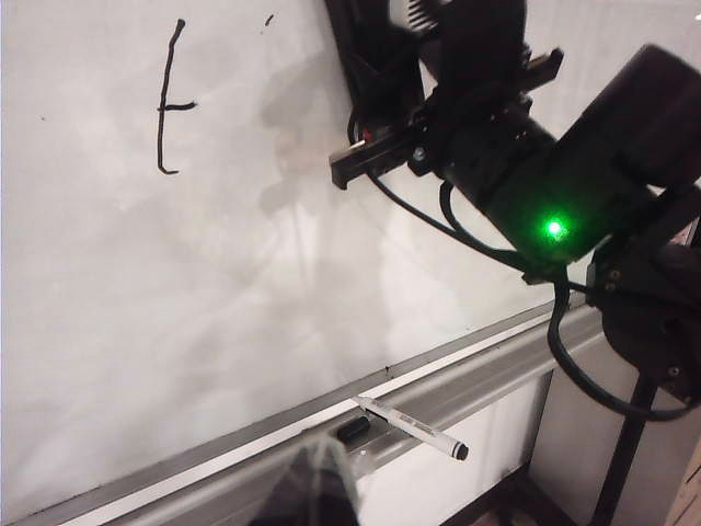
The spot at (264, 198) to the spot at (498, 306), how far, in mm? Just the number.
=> 379
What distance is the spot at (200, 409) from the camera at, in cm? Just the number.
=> 40.4
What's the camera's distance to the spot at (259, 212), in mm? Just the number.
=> 371
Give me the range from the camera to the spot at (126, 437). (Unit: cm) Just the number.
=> 37.0
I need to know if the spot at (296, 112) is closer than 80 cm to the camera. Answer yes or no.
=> Yes.
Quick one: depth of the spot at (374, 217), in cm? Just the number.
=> 44.4
